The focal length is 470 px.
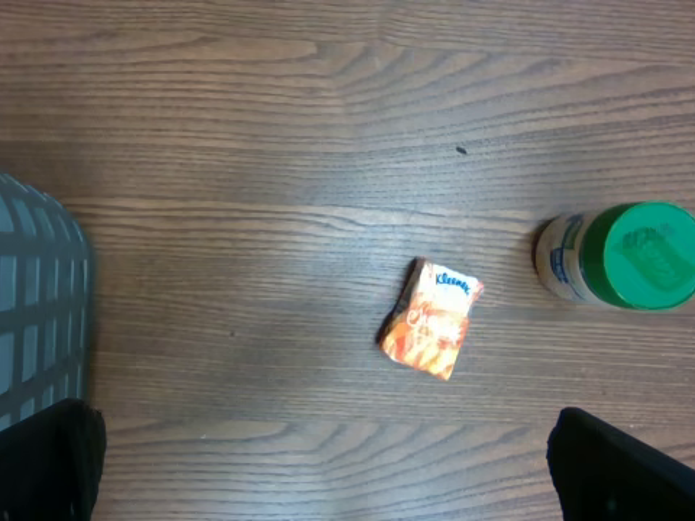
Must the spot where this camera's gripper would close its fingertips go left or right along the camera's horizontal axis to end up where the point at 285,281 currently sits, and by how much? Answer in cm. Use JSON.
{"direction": "left", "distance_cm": 4.0}

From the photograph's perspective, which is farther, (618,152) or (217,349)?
(618,152)

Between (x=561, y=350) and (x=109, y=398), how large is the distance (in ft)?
1.129

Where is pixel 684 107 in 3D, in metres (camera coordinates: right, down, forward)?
(0.262, -0.119, 0.378)

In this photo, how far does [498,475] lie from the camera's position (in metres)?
0.367

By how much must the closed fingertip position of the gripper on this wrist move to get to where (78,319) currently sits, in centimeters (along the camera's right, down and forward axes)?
(-16.6, 0.3, 19.5)

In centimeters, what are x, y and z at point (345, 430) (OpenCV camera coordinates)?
(-0.2, 12.9, 35.5)

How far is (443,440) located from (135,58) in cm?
36.9

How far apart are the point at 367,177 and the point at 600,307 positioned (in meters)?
0.207

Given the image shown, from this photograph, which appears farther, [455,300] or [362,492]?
[362,492]

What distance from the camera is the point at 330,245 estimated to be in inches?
13.89

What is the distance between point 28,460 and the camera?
0.240 feet

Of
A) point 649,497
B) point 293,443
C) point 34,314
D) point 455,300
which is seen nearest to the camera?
point 649,497

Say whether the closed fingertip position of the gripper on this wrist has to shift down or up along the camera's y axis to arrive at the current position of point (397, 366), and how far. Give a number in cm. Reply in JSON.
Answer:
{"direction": "down", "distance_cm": 4.7}

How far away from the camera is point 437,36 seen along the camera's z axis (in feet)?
1.179

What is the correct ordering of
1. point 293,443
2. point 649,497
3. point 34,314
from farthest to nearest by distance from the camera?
point 293,443 → point 34,314 → point 649,497

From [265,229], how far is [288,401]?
130 millimetres

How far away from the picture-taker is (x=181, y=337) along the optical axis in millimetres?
343

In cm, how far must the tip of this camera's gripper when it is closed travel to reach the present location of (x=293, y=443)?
27.9

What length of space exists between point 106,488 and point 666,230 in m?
0.418

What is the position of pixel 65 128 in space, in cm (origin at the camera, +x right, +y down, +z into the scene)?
(-20.7, -9.8, 33.4)

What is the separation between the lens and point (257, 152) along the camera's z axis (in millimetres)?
347

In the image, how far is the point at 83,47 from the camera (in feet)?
1.098

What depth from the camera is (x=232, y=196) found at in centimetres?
34.6

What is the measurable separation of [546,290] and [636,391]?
0.354ft

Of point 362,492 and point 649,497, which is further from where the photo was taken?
point 362,492

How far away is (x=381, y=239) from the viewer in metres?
0.356
